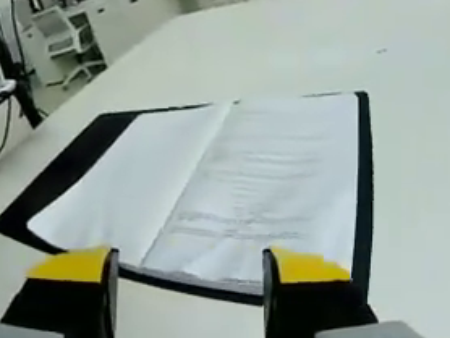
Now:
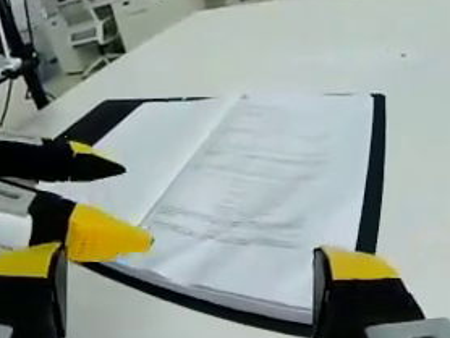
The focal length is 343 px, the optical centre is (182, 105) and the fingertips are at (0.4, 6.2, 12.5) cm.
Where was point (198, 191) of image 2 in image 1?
[210, 195]
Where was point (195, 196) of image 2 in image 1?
[208, 200]
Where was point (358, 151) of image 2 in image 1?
[348, 148]
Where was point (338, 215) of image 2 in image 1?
[338, 208]
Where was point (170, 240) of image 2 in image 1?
[193, 241]
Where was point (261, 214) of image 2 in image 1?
[271, 211]
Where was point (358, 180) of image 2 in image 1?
[351, 175]
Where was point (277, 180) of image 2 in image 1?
[280, 179]
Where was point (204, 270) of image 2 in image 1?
[229, 265]
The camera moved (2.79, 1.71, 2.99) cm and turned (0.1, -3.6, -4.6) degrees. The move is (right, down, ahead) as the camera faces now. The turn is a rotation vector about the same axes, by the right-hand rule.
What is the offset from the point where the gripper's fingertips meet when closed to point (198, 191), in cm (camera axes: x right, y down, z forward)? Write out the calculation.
In image 1: (210, 195)
Lens distortion: small
Without the rotation = (210, 195) rotated by (-0.1, 3.6, 4.6) degrees = (224, 199)
Disparity in x = 224 − 198 = 26 px
Pixels from centre = 224 − 182 = 42 px
Depth = (focal length × move right − pixels from centre × move ahead) ÷ disparity = (343 × 2.79 − 42 × 2.99) ÷ 26 = (956.97 − 125.58) ÷ 26 = 831.39 ÷ 26 = 32.0 cm
Right of the camera ≈ 1.5 cm
Down from the camera ≈ 8.3 cm
From the fingertips = (right, down, depth) − fingertips = (1.5, 8.3, 32.0) − (0.4, 6.2, 12.5) = (1.1, 2.1, 19.5) cm
Between the fingers? no
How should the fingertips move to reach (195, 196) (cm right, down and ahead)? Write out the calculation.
In image 1: (208, 200)
Lens distortion: small
Without the rotation = (208, 200) rotated by (-0.1, 3.6, 4.6) degrees = (222, 204)
Disparity in x = 222 − 195 = 27 px
Pixels from centre = 222 − 182 = 40 px
Depth = (focal length × move right − pixels from centre × move ahead) ÷ disparity = (343 × 2.79 − 40 × 2.99) ÷ 27 = (956.97 − 119.6) ÷ 27 = 837.37 ÷ 27 = 31.0 cm
Right of the camera ≈ 1.1 cm
Down from the camera ≈ 8.5 cm
From the fingertips = (right, down, depth) − fingertips = (1.1, 8.5, 31.0) − (0.4, 6.2, 12.5) = (0.7, 2.3, 18.5) cm
Between the fingers? no
